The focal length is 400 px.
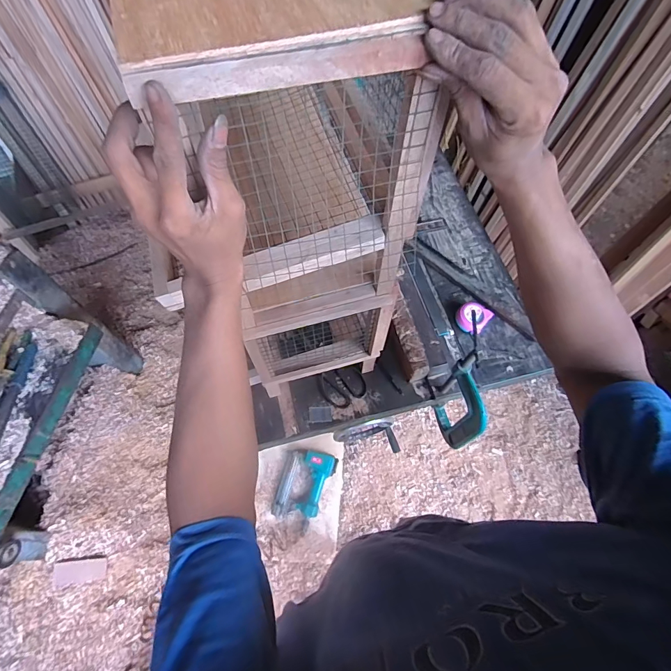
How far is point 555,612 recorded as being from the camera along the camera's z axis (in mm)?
260

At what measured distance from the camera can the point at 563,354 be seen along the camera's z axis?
389 mm

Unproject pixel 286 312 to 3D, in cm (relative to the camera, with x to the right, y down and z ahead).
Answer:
(-6.7, -3.1, 54.3)

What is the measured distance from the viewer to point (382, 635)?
0.982 ft

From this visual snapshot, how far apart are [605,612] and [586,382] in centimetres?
20.4

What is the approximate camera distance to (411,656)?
0.866ft

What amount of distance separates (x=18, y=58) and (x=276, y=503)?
1848 millimetres

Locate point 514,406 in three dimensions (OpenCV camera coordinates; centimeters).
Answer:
(70.3, 28.1, 156.6)

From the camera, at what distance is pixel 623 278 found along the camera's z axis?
4.436 feet

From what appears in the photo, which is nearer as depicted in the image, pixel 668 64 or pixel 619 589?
pixel 619 589

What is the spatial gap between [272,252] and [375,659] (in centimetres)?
34.0

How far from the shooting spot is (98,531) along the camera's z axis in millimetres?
1233

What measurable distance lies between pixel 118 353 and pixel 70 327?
1.235ft

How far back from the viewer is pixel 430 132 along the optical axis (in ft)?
1.10

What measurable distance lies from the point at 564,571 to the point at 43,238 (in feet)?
7.24

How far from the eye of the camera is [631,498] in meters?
0.30

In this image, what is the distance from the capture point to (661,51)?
106.0cm

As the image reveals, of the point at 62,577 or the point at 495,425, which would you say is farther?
the point at 495,425

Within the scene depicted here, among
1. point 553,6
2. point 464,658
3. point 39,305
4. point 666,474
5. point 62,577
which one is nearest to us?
point 464,658

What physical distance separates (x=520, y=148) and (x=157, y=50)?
9.76 inches

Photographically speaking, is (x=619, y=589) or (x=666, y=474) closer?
(x=619, y=589)

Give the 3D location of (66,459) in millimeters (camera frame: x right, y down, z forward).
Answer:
(-852, 391, 1260)

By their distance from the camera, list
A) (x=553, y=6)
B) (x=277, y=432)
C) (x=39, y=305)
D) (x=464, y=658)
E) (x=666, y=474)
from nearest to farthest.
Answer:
1. (x=464, y=658)
2. (x=666, y=474)
3. (x=277, y=432)
4. (x=39, y=305)
5. (x=553, y=6)
